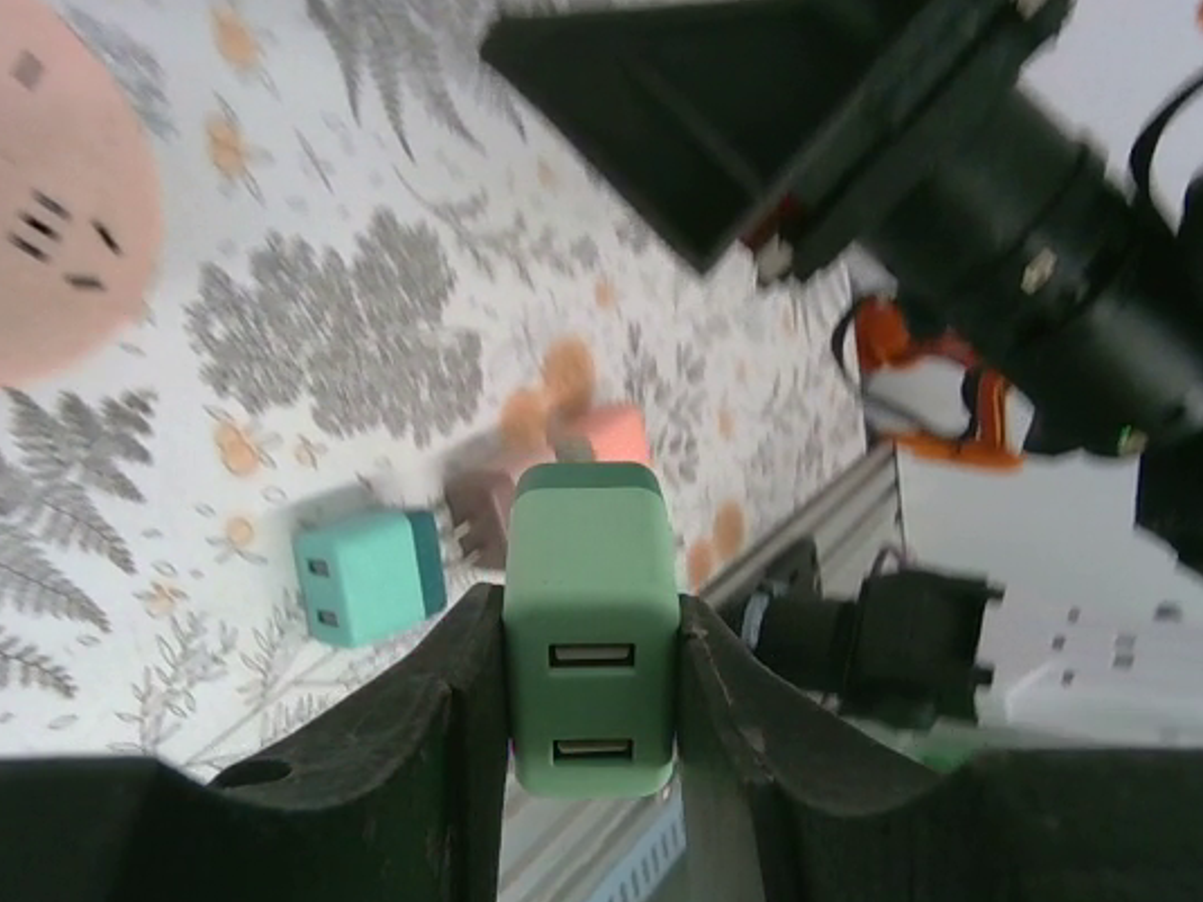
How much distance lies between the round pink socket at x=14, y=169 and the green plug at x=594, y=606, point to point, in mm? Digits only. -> 184
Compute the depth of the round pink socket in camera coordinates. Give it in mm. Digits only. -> 207
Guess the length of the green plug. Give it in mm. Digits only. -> 56
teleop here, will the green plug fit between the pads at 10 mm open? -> nope
